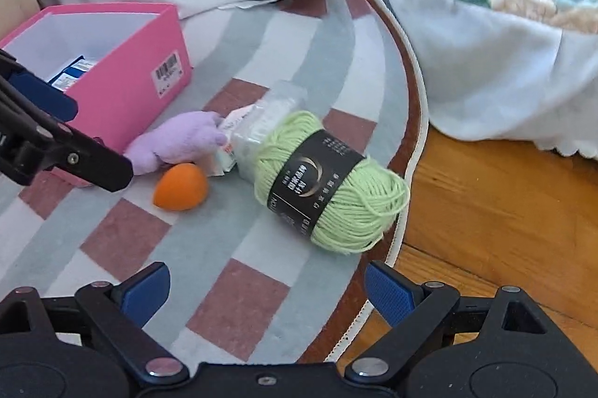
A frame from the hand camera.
Operator: I need the width of the orange egg-shaped sponge at (181, 187). Tell me briefly.
Robot: Close to 4.7 centimeters.
Operator: Next: the purple plush toy at (175, 141) or the green yarn ball at (325, 190), which is closer to the camera? Tell me briefly.
Robot: the green yarn ball
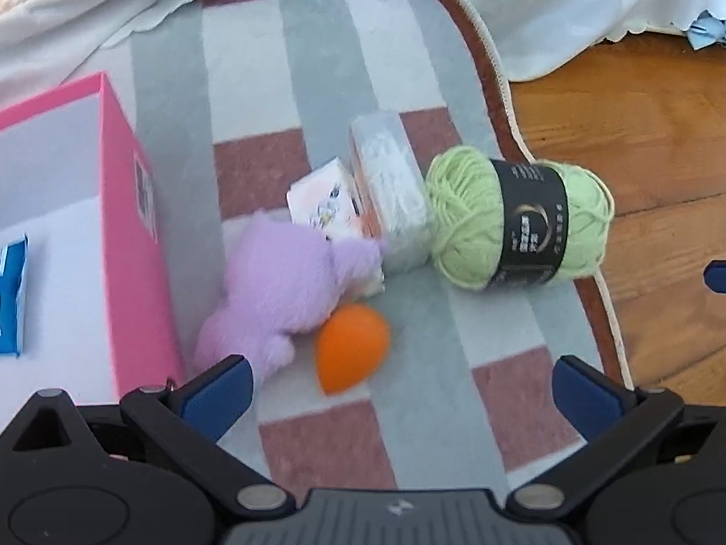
Operator: Next: the orange egg-shaped sponge at (352, 346) or the checked rug at (456, 339), which is closer to the camera? Tell me briefly.
Robot: the orange egg-shaped sponge
